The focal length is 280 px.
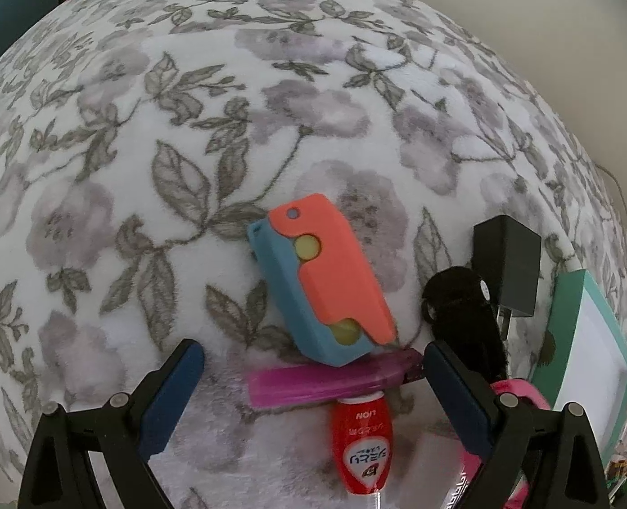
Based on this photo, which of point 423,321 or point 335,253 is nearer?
point 335,253

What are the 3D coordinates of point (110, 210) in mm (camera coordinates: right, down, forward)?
(-107, -25, 117)

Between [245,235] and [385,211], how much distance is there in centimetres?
7.4

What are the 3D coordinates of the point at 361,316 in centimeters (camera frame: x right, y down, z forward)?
(1.9, 2.5, 10.8)

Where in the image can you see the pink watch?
(520, 394)

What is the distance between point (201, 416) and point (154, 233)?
9.0cm

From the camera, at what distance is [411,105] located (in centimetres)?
16.7

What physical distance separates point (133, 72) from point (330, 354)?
0.742ft

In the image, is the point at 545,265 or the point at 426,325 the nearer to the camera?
the point at 426,325

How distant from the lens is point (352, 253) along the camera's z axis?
114mm

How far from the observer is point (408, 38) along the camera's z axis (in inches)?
7.90

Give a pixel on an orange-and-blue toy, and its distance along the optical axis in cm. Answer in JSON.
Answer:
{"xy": [322, 279], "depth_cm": 10.9}

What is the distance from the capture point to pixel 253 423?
107mm

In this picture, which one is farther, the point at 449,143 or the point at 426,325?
the point at 449,143

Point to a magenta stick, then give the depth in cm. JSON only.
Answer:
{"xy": [326, 381], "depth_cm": 10.2}

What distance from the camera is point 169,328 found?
4.34 inches

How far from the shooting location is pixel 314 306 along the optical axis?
10.7 cm

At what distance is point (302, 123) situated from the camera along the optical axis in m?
0.149

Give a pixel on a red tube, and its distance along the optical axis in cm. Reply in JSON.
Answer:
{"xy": [362, 441], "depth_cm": 9.5}

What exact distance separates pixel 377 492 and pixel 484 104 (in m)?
0.297

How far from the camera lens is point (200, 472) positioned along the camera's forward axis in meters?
0.095
